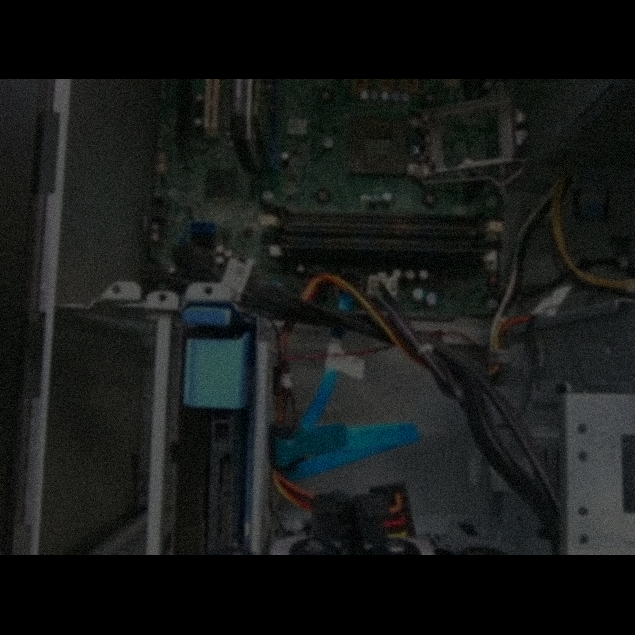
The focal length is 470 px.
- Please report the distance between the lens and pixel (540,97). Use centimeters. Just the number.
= 29.5
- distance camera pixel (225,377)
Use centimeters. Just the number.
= 17.9
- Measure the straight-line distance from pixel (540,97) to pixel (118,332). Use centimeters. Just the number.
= 29.9
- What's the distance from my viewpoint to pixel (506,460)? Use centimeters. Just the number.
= 20.8
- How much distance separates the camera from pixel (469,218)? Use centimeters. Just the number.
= 32.5
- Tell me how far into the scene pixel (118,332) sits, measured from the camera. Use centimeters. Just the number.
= 28.7
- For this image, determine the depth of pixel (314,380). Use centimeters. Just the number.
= 33.1
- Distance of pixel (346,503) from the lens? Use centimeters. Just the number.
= 15.5
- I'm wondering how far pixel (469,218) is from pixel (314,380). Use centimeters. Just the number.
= 15.5
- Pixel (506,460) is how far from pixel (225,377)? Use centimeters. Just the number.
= 13.0
